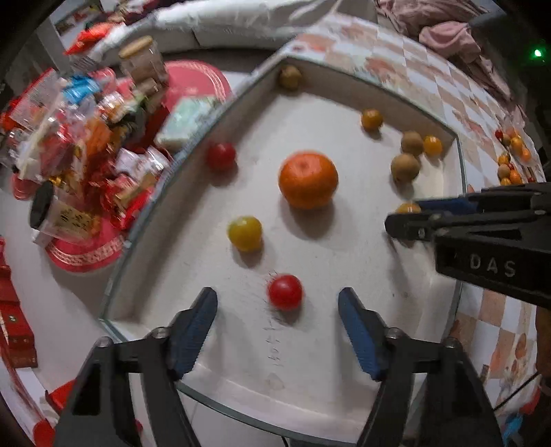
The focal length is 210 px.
Q1. From where the camera stands, is the spot at (364, 226) or the red tomato at pixel (285, 292) closer?
1: the spot at (364, 226)
2: the red tomato at pixel (285, 292)
A1. 2

Q2. how far apart the red tomato at pixel (285, 292) and the spot at (364, 226)
1: 14.7 cm
2: 7.7 cm
A2. 2

Q3. Estimate how far from the lens the spot at (326, 69) is.
1: 8.2 cm
2: 33.5 cm
3: 16.6 cm
4: 67.7 cm
A3. 3

